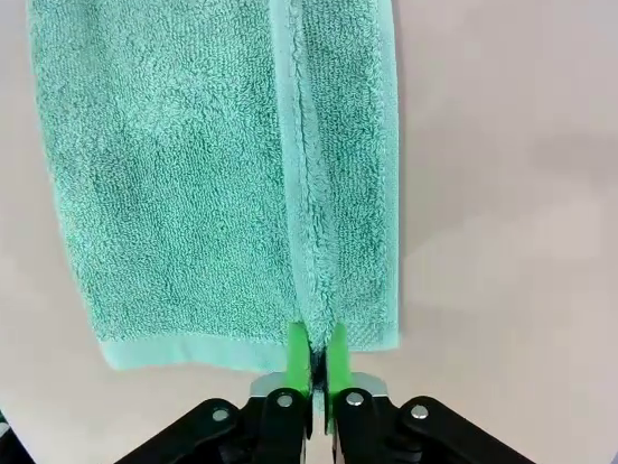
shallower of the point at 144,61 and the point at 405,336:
the point at 144,61
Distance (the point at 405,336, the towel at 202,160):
5.0 inches
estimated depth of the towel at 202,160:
6.7 inches
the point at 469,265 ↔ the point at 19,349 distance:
13.8 inches
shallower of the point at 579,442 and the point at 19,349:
the point at 579,442
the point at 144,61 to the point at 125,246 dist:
3.6 inches
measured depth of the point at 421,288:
7.1 inches
